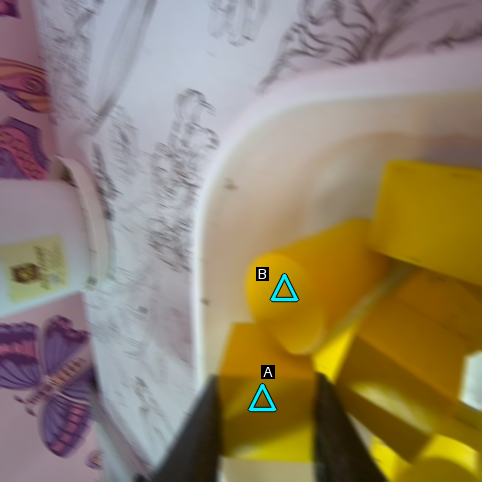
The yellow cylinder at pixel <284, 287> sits 4 centimetres from the gripper's fingertips.
